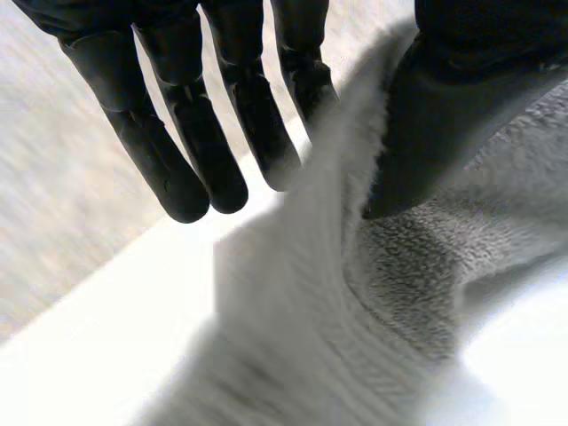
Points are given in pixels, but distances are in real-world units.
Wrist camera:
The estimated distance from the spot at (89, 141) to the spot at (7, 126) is 100 millimeters.
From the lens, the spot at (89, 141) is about 535 millimeters away.
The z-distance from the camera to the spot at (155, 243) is 521 millimeters.
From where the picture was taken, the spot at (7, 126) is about 481 millimeters away.
